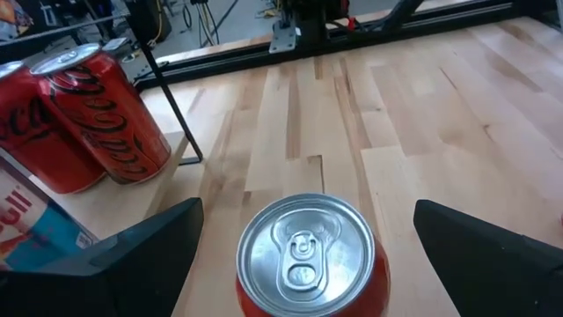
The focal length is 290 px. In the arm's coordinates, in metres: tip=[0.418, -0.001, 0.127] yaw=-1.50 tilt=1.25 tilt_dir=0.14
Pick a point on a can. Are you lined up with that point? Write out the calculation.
Can: pixel (313, 264)
Going straight down, the gripper lands at: (314, 228)
Offset right in the image ≈ -0.002 m
Offset up in the image ≈ -0.015 m
Image right, in the arm's axes = (cos(yaw), sin(yaw)) = (cos(-1.50), sin(-1.50)) = (0.071, -0.997)
Image up, in the arm's axes = (-sin(yaw), cos(yaw)) = (0.997, 0.071)
Move = offset right × image right + offset up × image up = -0.002 × (0.071, -0.997) + (-0.015) × (0.997, 0.071) = (-0.015, 0.001) m
New position = tip + move = (0.418, -0.001) + (-0.015, 0.001) = (0.403, 0.000) m
Length of the move = √((-0.015)² + 0.001²) = 0.015 m
Lined up (within 0.02 m)? 0.015 < 0.02, so yes
